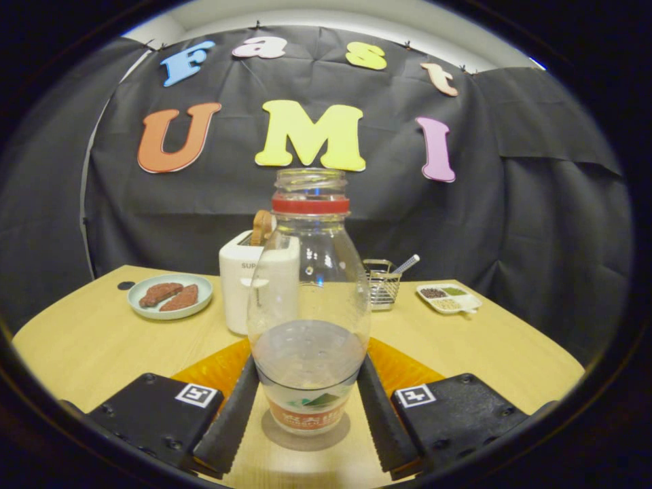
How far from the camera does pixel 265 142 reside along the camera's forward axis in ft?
1.982

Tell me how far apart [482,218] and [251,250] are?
3.017 feet

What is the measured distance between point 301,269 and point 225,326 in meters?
0.359

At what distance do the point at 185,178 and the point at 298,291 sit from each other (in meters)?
0.701

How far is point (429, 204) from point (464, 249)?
27.4 cm

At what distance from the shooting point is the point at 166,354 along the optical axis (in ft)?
0.769

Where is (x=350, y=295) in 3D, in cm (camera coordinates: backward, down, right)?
(-8.9, 2.4, 1.0)

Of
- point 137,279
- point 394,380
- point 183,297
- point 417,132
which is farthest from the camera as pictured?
point 417,132

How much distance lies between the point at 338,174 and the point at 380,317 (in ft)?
1.388

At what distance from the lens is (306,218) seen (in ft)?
0.280

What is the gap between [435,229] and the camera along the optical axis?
73.5 centimetres

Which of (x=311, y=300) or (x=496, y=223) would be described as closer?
(x=311, y=300)

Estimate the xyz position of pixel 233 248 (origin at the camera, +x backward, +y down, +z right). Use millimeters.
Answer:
(-315, 7, -138)

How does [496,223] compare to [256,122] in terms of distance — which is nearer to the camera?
[256,122]

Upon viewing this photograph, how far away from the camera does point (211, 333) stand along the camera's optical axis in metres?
0.321

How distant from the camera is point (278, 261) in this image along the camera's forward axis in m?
0.086

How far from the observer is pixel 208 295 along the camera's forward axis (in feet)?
1.328

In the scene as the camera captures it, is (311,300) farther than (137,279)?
No

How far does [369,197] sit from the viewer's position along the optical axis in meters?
0.670

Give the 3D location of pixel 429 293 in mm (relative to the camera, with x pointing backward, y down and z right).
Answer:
(-510, 139, 265)

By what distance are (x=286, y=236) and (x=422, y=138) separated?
2.710ft

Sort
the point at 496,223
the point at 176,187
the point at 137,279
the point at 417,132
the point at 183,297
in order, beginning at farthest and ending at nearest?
the point at 496,223, the point at 417,132, the point at 176,187, the point at 137,279, the point at 183,297

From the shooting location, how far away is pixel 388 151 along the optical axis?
0.666 m
